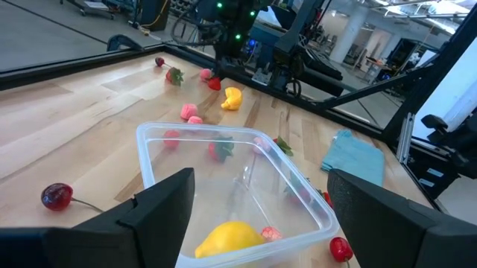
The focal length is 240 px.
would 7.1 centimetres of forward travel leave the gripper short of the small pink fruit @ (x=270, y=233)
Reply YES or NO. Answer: YES
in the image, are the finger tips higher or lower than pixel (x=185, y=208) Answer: In the image, the finger tips appear higher than pixel (x=185, y=208).
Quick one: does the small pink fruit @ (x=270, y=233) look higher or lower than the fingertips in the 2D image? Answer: The small pink fruit @ (x=270, y=233) is lower in the 2D image.
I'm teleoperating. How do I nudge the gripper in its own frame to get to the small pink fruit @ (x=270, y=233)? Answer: Shift 2.1 centimetres to the right, 12.7 centimetres down and 10.7 centimetres forward.
